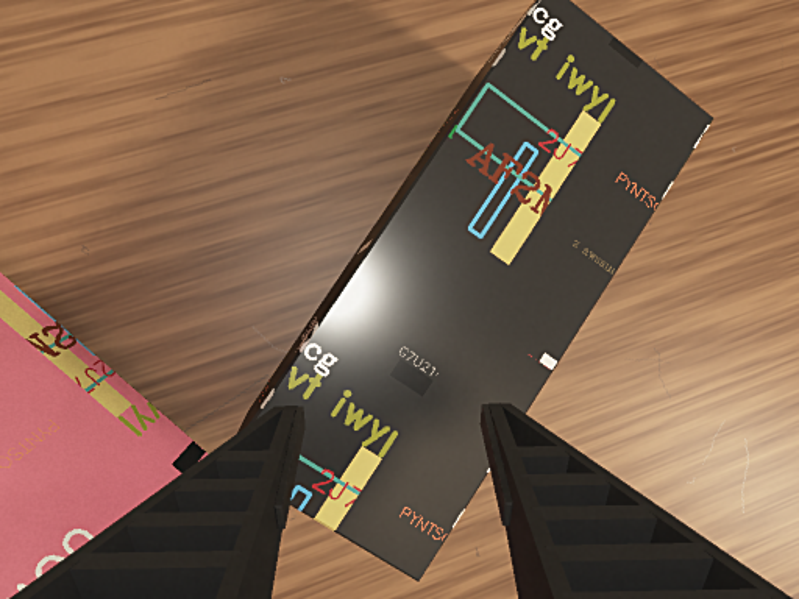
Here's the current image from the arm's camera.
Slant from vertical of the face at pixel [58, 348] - 32 deg
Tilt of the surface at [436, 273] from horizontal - 0 deg
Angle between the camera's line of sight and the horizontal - 81 deg
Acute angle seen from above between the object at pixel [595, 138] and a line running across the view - 56 deg
